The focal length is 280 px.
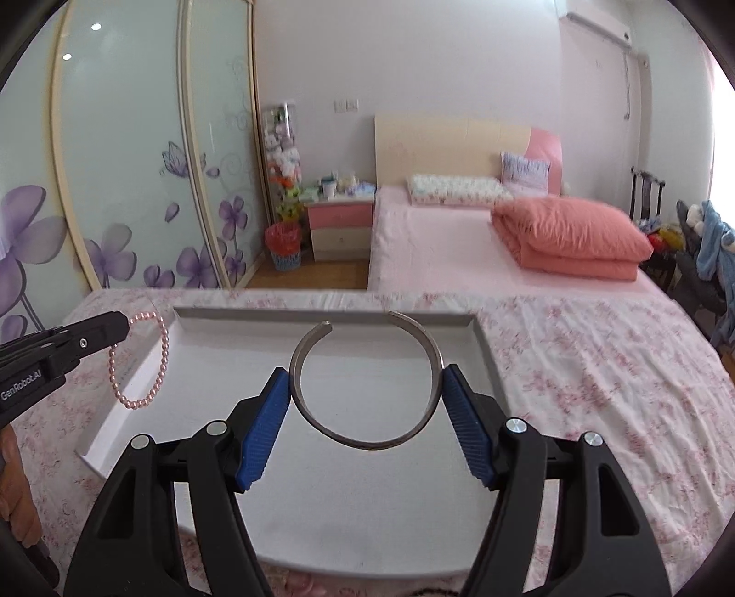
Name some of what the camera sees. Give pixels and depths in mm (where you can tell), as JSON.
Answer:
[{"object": "pink flowered cloth", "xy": [573, 367], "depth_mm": 217}, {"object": "open silver bangle", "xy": [367, 443]}, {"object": "bed", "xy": [450, 256], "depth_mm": 1071}, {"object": "white tray", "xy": [321, 505], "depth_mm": 142}]

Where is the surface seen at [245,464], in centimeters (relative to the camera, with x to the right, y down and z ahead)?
(-3.4, 4.6, 6.4)

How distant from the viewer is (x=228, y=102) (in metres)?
1.330

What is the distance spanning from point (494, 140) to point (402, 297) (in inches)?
77.77

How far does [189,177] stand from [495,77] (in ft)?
6.976

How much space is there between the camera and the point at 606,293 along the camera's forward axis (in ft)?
2.677

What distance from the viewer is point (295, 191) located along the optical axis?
1.890 metres

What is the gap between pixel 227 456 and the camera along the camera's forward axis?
65mm

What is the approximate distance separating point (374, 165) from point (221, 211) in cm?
113.0

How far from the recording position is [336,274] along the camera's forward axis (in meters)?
1.847

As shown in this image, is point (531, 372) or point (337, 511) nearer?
point (337, 511)

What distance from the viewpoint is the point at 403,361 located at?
243 mm

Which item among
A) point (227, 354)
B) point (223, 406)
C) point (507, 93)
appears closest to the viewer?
point (223, 406)

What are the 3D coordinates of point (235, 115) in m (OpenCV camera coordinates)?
(-0.867, -1.210, 1.443)

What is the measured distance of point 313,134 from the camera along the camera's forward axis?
1815mm

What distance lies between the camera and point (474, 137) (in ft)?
5.544

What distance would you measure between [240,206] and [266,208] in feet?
1.324

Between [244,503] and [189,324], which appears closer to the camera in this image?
[244,503]
